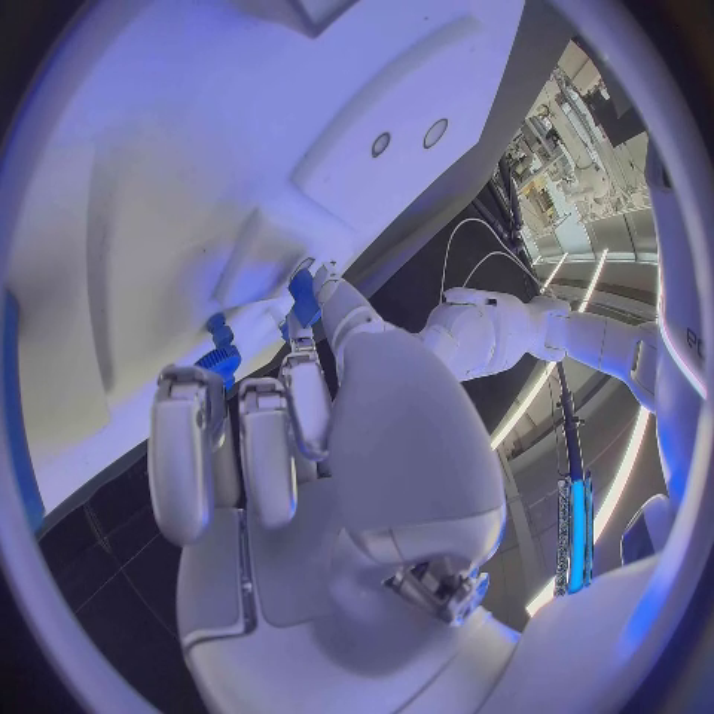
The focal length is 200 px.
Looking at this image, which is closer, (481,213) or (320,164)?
(320,164)

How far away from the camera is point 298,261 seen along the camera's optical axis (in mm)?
126

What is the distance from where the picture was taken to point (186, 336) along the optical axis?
3.90 inches

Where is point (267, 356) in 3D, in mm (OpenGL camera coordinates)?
(-127, 0, -292)

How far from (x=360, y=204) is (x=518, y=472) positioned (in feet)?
11.225

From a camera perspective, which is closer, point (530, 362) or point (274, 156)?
point (274, 156)

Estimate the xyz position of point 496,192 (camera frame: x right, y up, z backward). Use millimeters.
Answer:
(499, 450, -489)

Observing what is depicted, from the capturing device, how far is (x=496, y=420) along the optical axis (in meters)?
1.121

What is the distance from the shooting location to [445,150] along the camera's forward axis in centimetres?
12.5

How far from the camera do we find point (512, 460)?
230.1 cm

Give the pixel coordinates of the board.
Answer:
(179, 165)

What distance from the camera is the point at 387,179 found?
0.372 feet

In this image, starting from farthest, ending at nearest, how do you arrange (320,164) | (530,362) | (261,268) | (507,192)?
1. (530,362)
2. (507,192)
3. (261,268)
4. (320,164)

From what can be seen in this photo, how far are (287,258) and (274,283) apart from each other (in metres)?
0.019

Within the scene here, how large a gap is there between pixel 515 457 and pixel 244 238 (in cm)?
367.0

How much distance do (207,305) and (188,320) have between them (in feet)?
0.043

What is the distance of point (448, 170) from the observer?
0.171m

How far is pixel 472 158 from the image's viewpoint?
0.607ft
